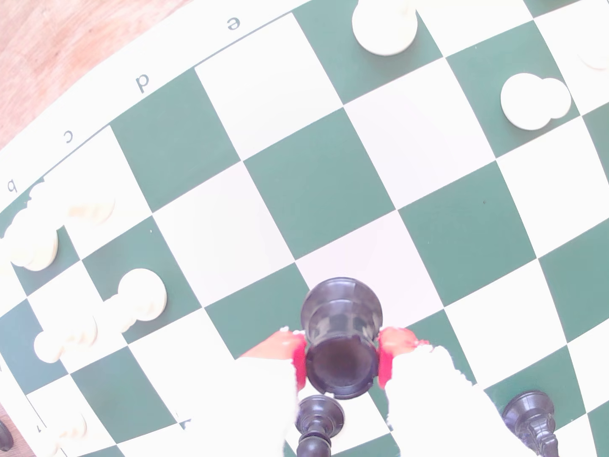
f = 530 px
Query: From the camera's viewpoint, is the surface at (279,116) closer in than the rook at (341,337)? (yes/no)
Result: no
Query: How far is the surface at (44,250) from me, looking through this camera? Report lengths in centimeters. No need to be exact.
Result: Somewhere near 18 cm.
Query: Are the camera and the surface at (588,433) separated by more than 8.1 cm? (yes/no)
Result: yes
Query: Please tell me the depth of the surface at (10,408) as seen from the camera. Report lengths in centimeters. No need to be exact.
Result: Around 20 cm.
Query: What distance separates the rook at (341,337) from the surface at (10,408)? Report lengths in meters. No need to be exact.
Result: roughly 0.20 m
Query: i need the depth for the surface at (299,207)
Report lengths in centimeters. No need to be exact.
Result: The depth is 17 cm.
